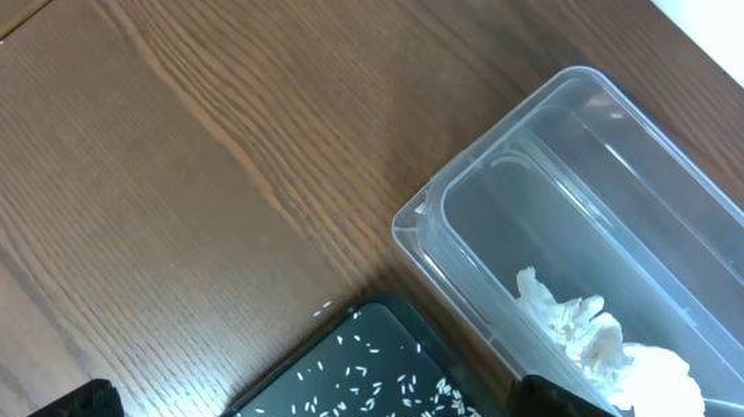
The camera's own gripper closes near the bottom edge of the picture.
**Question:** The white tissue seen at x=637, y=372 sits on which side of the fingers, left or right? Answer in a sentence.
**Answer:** Aligning the TCP with the white tissue seen at x=637, y=372 requires a shift to the right.

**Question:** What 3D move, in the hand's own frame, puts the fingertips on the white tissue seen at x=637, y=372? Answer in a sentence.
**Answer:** The hand-frame displacement from the fingertips to the white tissue seen at x=637, y=372 is 0.222 m right, 0.136 m down and 0.159 m forward.

